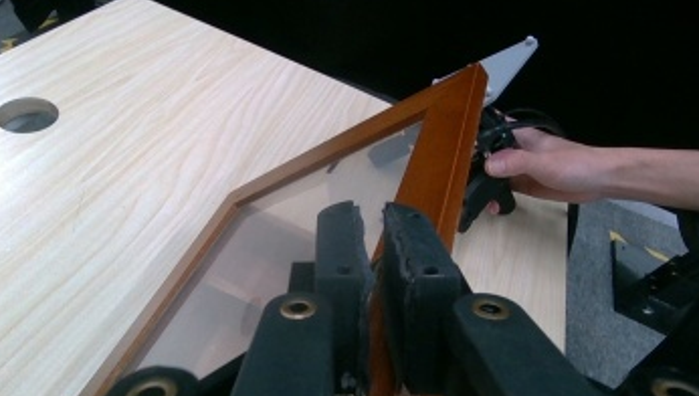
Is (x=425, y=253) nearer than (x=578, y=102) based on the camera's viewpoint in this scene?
Yes

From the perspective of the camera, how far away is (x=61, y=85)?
0.417 meters

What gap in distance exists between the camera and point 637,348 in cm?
128.7

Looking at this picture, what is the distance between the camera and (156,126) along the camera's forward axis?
41.7 cm

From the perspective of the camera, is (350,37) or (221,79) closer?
(221,79)

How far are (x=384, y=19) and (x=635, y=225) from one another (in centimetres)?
146.6

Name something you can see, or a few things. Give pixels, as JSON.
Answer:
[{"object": "lid", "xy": [449, 142]}]

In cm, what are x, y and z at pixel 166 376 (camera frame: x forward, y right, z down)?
(5.9, -2.6, 2.5)

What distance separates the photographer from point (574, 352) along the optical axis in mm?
1218

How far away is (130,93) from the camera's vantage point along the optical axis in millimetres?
436

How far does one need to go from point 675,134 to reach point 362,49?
45.7 cm

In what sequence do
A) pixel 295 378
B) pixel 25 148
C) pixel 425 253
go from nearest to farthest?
1. pixel 295 378
2. pixel 425 253
3. pixel 25 148

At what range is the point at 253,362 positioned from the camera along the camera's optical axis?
0.196 ft

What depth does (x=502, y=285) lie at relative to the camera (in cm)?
40.3

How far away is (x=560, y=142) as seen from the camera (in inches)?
15.33

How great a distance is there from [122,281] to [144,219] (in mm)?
59

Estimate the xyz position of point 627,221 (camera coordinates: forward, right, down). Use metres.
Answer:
(1.674, 1.031, 0.088)

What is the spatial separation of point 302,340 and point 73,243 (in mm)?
319
